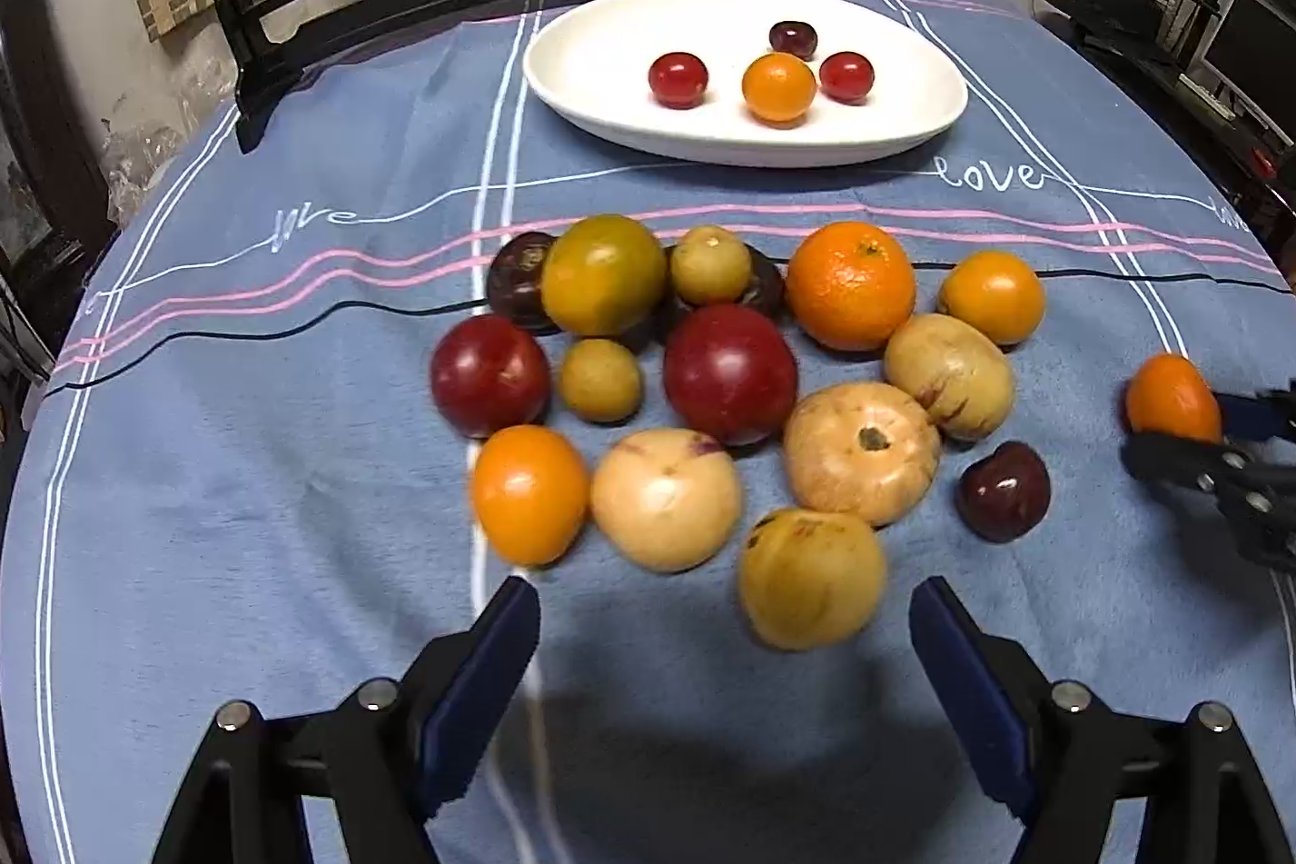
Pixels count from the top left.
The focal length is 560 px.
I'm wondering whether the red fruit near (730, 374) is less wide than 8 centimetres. yes
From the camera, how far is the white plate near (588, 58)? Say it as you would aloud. twenty-eight centimetres
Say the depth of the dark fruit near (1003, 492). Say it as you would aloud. fifteen centimetres
